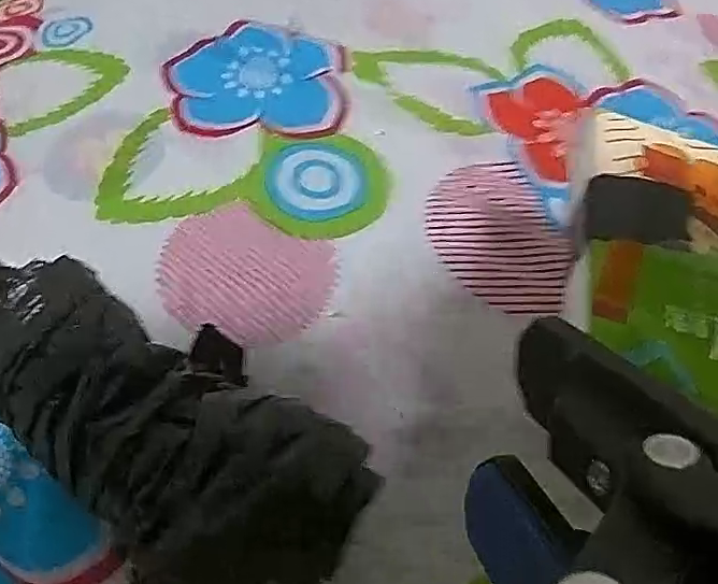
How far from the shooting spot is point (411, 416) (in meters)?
0.17

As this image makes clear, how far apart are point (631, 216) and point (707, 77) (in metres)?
0.21

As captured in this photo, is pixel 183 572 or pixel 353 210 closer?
pixel 183 572

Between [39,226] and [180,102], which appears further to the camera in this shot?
[180,102]

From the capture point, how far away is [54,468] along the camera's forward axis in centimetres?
13.7

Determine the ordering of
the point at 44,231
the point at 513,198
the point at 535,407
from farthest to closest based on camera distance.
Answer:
the point at 513,198, the point at 44,231, the point at 535,407

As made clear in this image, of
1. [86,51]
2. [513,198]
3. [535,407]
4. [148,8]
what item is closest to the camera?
[535,407]

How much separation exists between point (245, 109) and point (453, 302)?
0.11 metres

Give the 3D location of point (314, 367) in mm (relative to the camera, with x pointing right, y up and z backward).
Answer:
(-12, -20, -178)

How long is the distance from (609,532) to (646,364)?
0.05 m

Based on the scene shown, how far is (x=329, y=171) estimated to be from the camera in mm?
223

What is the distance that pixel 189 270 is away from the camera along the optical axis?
0.638ft

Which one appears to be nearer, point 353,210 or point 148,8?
point 353,210

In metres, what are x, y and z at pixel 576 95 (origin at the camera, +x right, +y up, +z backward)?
(0.094, 0.079, -0.259)

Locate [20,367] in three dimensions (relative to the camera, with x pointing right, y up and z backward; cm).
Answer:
(-7.8, -1.8, -13.9)

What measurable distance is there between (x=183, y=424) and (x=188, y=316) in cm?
5.6

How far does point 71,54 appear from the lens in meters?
0.26

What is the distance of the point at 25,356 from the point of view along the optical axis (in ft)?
0.46

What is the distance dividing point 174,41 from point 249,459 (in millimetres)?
211

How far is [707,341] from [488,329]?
0.08 meters

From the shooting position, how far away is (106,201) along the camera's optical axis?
0.21 meters

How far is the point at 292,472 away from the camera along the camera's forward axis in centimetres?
12.6

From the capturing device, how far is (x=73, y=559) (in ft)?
0.46
